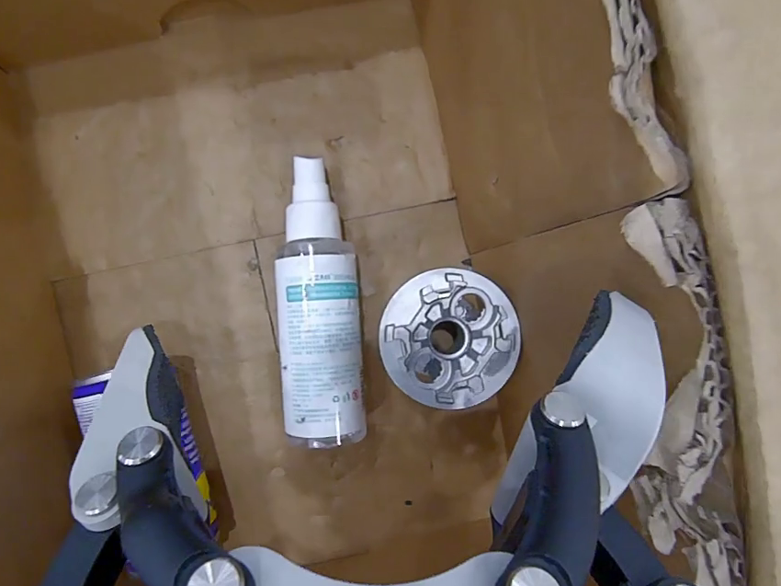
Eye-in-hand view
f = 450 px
Hauling the bottle seen at (316, 278) over to the metal hub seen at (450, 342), which side of the bottle seen at (316, 278) is the leading side, right or left?
A) right
B) left
A)
To slide the bottle seen at (316, 278) horizontally in the image until it touches the metal hub, which way does the bottle seen at (316, 278) move, left or right?
A) right
B) left
A)
